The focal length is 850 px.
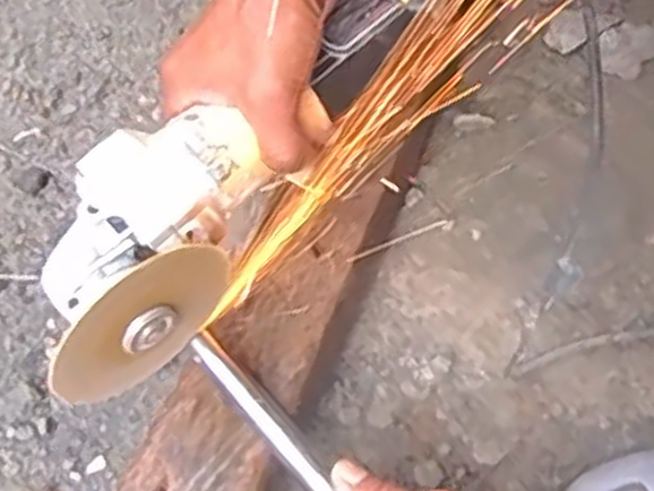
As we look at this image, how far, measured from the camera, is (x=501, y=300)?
557 mm

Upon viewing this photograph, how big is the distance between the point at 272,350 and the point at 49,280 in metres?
0.137

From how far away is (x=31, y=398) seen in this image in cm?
58.7

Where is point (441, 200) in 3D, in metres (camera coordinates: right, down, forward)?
(0.082, -0.032, 0.596)

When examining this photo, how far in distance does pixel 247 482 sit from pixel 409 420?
0.119 m

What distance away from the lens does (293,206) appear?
0.480 metres

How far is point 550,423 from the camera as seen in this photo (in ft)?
1.711

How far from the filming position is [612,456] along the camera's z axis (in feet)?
1.670

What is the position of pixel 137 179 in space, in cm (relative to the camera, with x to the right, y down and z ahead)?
(-9.6, -3.5, 44.2)

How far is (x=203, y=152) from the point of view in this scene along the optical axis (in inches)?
17.69

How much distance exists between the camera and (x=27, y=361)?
1.983ft

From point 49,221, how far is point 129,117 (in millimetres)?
107

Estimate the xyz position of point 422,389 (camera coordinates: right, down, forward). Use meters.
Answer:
(0.062, 0.091, 0.545)

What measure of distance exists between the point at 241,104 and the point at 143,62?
1.056 feet

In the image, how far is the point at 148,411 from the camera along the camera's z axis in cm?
57.9

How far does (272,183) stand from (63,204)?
0.259 meters

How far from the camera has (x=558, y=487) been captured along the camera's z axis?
1.670 feet

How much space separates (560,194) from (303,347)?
8.28 inches
